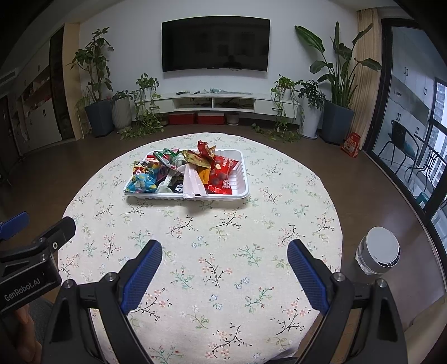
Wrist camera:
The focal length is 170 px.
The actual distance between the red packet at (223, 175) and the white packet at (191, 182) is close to 72 millimeters.
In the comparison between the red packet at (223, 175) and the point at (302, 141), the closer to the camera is the red packet at (223, 175).
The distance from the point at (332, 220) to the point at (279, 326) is 254 millimeters.
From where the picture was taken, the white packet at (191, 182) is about 329 millimeters away.
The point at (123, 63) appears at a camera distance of 1567 millimeters.
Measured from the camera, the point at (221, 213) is 339 millimeters away.
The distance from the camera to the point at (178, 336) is 160 millimeters.
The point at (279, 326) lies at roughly 173 millimeters from the camera.
